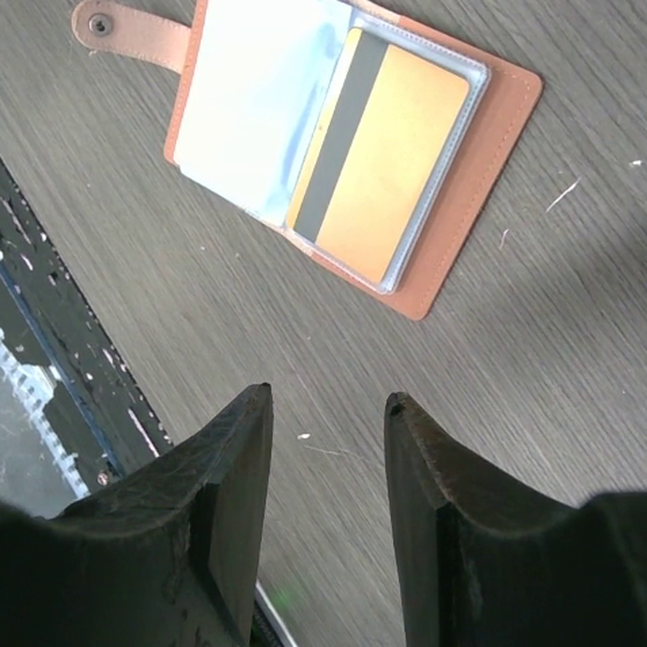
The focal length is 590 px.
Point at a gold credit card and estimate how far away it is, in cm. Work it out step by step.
Pixel: (389, 111)
Opposite edges: (323, 250), (412, 54)
Apparent size = sqrt((412 - 323)^2 + (250 - 54)^2) = 215 px
Actual size ≈ 8.4 cm
Depth = focal length * actual size / apparent size = 590 * 8.4 / 215 = 23.1 cm
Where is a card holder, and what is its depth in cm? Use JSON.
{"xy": [262, 61], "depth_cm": 24.8}
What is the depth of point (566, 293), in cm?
21.7
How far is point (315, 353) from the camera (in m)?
0.286
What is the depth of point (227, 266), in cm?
30.1
